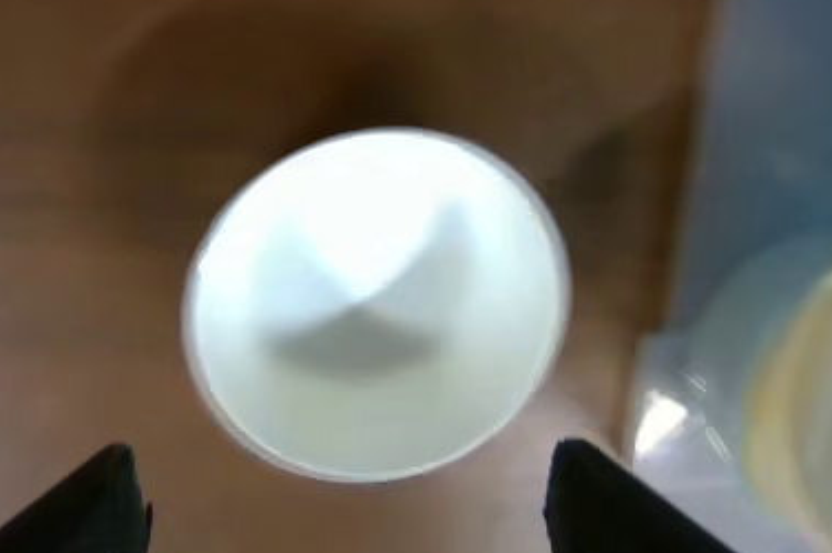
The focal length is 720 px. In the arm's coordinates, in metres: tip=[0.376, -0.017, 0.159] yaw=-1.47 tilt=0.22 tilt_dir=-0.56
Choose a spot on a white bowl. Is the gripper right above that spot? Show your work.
White bowl: at (375, 306)
Where the gripper would land: (288, 194)
Offset right in the picture ~ 0.032 m
Offset up in the picture ~ -0.045 m
Picture right, in the arm's axes = (cos(yaw), sin(yaw)) = (cos(-1.47), sin(-1.47)) = (0.101, -0.995)
Picture up, in the arm's axes = (-sin(yaw), cos(yaw)) = (0.995, 0.101)
Move = offset right * picture right + offset up * picture up = 0.032 * (0.101, -0.995) + (-0.045) * (0.995, 0.101) = (-0.042, -0.036) m
New position = tip + move = (0.376, -0.017) + (-0.042, -0.036) = (0.334, -0.053) m
Length of the move = sqrt((-0.042)**2 + (-0.036)**2) = 0.055 m
Lined up (within 0.02 m)? 0.055 >= 0.02, so no
